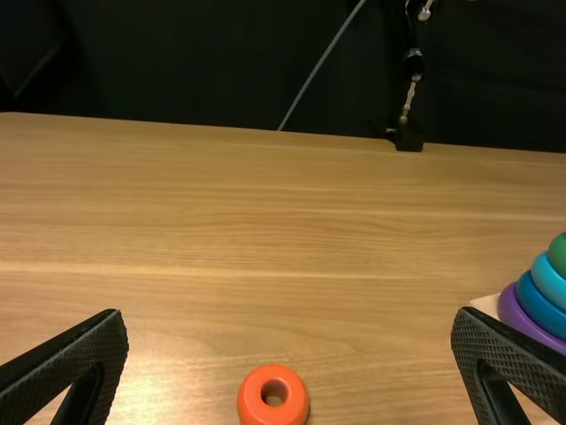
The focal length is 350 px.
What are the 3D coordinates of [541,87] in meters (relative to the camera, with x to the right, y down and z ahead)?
(0.522, -0.252, 0.699)

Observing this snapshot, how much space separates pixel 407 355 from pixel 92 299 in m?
0.25

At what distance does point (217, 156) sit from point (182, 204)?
0.437 ft

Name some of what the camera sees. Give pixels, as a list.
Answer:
- purple ring (523, 323)

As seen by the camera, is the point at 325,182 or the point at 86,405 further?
the point at 325,182

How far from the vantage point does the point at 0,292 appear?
10.51 inches

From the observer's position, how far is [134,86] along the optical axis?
0.60 m

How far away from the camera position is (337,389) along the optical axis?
0.23 meters

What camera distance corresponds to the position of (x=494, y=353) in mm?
66

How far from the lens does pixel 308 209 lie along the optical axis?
41.2cm

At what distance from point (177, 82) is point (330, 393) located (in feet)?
1.82

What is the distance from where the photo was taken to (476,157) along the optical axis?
612mm

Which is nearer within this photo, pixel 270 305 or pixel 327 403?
pixel 327 403

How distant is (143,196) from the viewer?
15.69 inches

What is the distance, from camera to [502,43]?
661mm

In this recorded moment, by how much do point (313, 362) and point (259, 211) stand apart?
192 millimetres

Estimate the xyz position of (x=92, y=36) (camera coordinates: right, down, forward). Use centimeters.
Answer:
(-31.3, -28.1, 55.3)

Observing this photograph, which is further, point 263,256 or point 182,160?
point 182,160
